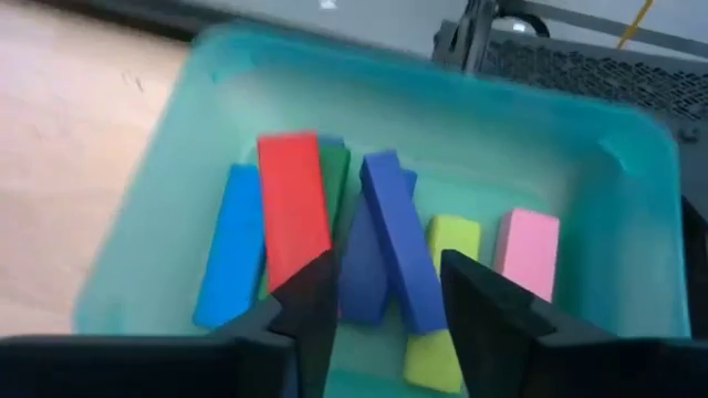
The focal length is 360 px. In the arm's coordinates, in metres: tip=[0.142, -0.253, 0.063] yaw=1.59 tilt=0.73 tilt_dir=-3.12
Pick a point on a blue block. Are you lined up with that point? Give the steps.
Blue block: pixel (414, 280)
Going straight down, the gripper lands at: (381, 284)
Error right in the picture ≈ 0.012 m
Error up in the picture ≈ 0.000 m
Picture right, in the arm's axes = (cos(yaw), sin(yaw)) = (cos(1.59), sin(1.59)) = (-0.019, 1.000)
Picture up, in the arm's axes = (-sin(yaw), cos(yaw)) = (-1.000, -0.019)
Move = error right × picture right + error up × picture up = 0.012 × (-0.019, 1.000) + 0.000 × (-1.000, -0.019) = (0.000, 0.012) m
Goal = tip + move = (0.142, -0.253) + (0.000, 0.012) = (0.142, -0.241) m
Length of the move = √(0.000² + 0.012²) = 0.012 m
Lined up (within 0.02 m)? 0.012 < 0.02, so yes
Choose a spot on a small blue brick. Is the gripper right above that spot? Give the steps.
Small blue brick: pixel (362, 271)
Going straight down, the gripper lands at: (381, 284)
Error right in the picture ≈ -0.008 m
Error up in the picture ≈ 0.005 m
Picture right, in the arm's axes = (cos(yaw), sin(yaw)) = (cos(1.59), sin(1.59)) = (-0.019, 1.000)
Picture up, in the arm's axes = (-sin(yaw), cos(yaw)) = (-1.000, -0.019)
Move = error right × picture right + error up × picture up = -0.008 × (-0.019, 1.000) + 0.005 × (-1.000, -0.019) = (-0.005, -0.008) m
Goal = tip + move = (0.142, -0.253) + (-0.005, -0.008) = (0.137, -0.261) m
Length of the move = √((-0.005)² + (-0.008)²) = 0.009 m
Lined up (within 0.02 m)? 0.009 < 0.02, so yes
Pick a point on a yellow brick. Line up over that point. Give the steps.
Yellow brick: pixel (431, 366)
Going straight down, the gripper lands at: (381, 284)
Error right in the picture ≈ 0.020 m
Error up in the picture ≈ -0.032 m
Picture right, in the arm's axes = (cos(yaw), sin(yaw)) = (cos(1.59), sin(1.59)) = (-0.019, 1.000)
Picture up, in the arm's axes = (-sin(yaw), cos(yaw)) = (-1.000, -0.019)
Move = error right × picture right + error up × picture up = 0.020 × (-0.019, 1.000) + (-0.032) × (-1.000, -0.019) = (0.032, 0.021) m
Goal = tip + move = (0.142, -0.253) + (0.032, 0.021) = (0.174, -0.232) m
Length of the move = √(0.032² + 0.021²) = 0.038 m
Already lined up (within 0.02 m)? 0.038 ≥ 0.02, so no
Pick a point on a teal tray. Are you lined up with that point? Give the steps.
Teal tray: pixel (507, 145)
Going straight down, the gripper lands at: (381, 284)
Error right in the picture ≈ 0.065 m
Error up in the picture ≈ 0.069 m
Picture right, in the arm's axes = (cos(yaw), sin(yaw)) = (cos(1.59), sin(1.59)) = (-0.019, 1.000)
Picture up, in the arm's axes = (-sin(yaw), cos(yaw)) = (-1.000, -0.019)
Move = error right × picture right + error up × picture up = 0.065 × (-0.019, 1.000) + 0.069 × (-1.000, -0.019) = (-0.070, 0.064) m
Goal = tip + move = (0.142, -0.253) + (-0.070, 0.064) = (0.072, -0.189) m
Length of the move = √((-0.070)² + 0.064²) = 0.095 m
Lined up (within 0.02 m)? 0.095 ≥ 0.02, so no
